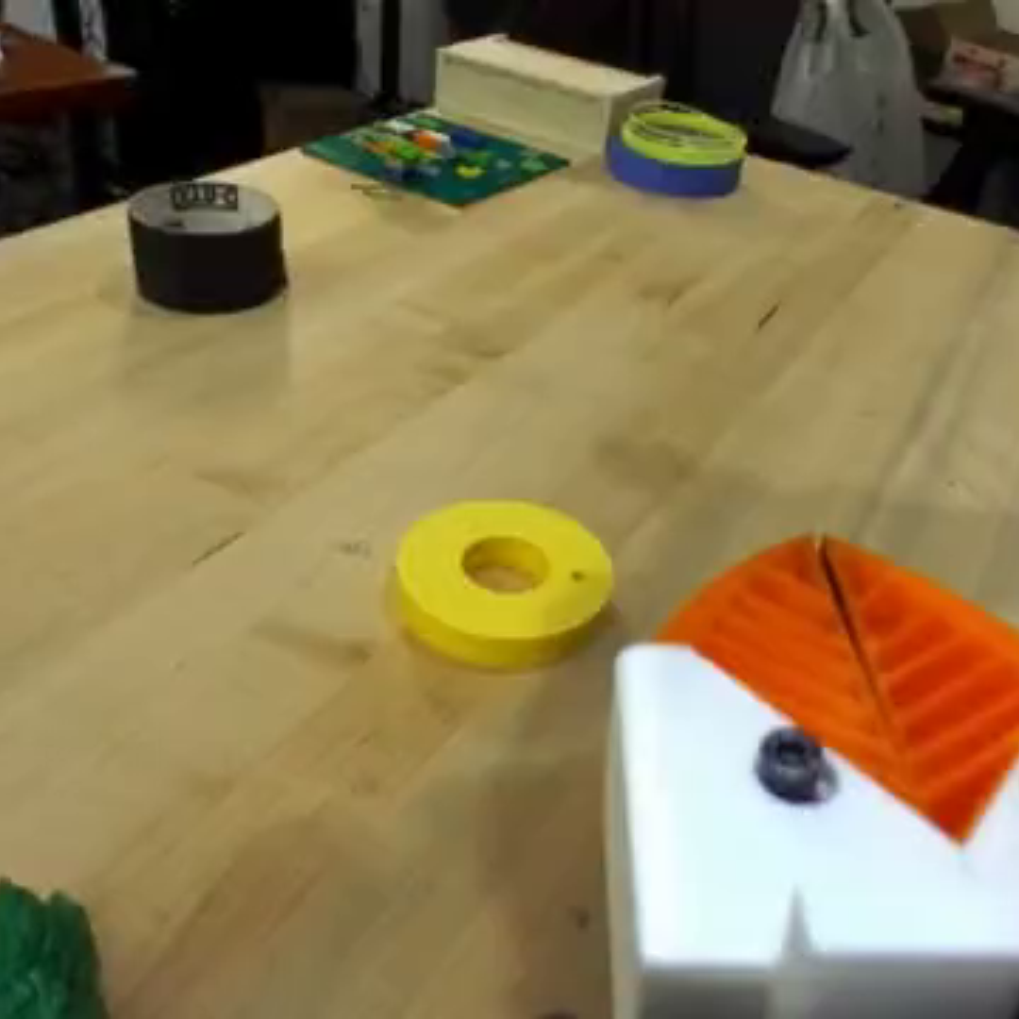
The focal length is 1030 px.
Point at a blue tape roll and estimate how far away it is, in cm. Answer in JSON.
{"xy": [680, 148], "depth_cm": 87.6}
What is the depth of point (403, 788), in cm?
34.6
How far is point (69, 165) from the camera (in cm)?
304.4
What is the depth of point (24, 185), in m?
3.00
